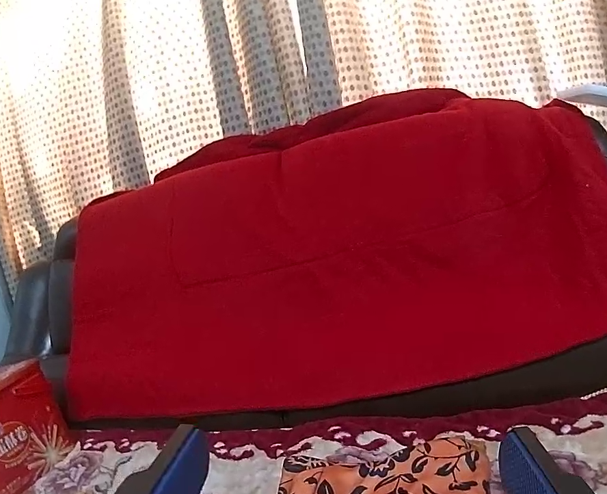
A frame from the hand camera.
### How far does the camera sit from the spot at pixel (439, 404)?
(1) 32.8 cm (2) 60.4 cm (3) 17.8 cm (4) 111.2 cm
2

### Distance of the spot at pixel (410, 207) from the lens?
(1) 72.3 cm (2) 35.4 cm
1

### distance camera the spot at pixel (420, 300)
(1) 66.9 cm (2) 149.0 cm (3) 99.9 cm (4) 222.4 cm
1

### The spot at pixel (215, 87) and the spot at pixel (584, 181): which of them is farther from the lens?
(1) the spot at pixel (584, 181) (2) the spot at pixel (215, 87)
2

